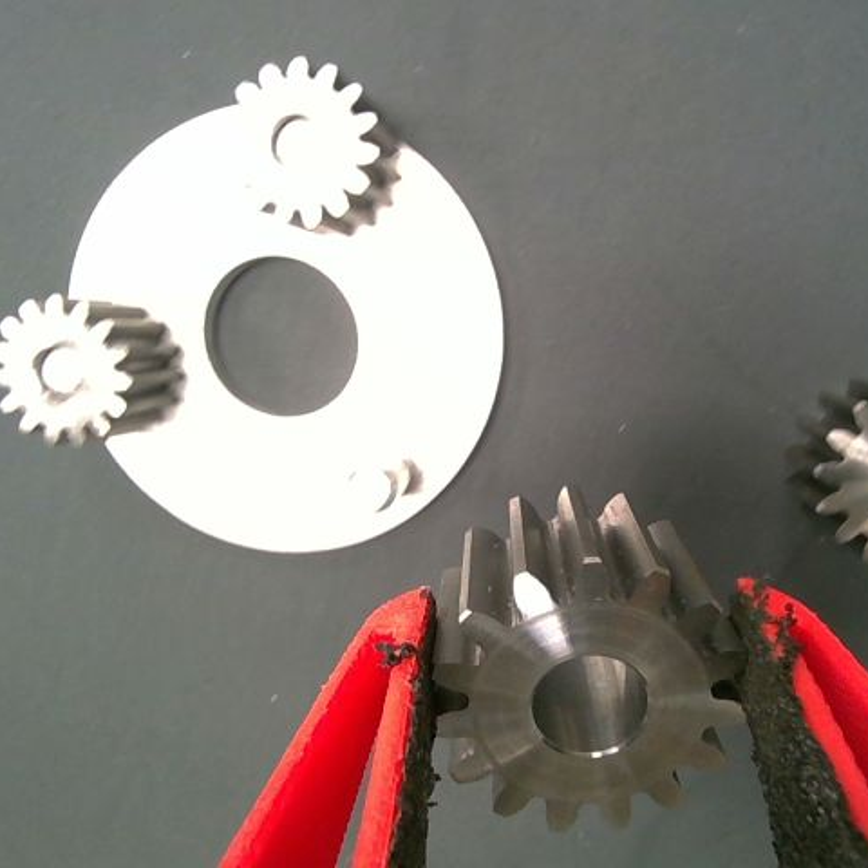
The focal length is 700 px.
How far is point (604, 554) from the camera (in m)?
0.092
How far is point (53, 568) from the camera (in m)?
0.236
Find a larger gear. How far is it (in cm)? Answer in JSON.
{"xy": [586, 646], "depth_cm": 8.4}
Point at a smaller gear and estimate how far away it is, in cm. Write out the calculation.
Position in the image: (89, 369)
Edges: (84, 302), (84, 440)
Size in pixels = 440 - 302 = 138 px
True size: about 3.9 cm
Depth = focal length * true size / size in pixels = 700 * 3.9 / 138 = 19.8 cm
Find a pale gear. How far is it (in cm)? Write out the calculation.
Position in the image: (319, 152)
Edges: (300, 56), (323, 223)
Size in pixels = sqrt((323 - 300)^2 + (223 - 56)^2) = 169 px
True size: about 4.5 cm
Depth = focal length * true size / size in pixels = 700 * 4.5 / 169 = 18.6 cm
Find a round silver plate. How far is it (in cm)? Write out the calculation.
Position in the image: (273, 483)
Edges: (70, 287), (497, 386)
Size in pixels = sqrt((497 - 70)^2 + (386 - 287)^2) = 438 px
True size: about 13.7 cm
Depth = focal length * true size / size in pixels = 700 * 13.7 / 438 = 21.9 cm
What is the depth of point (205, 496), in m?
0.225
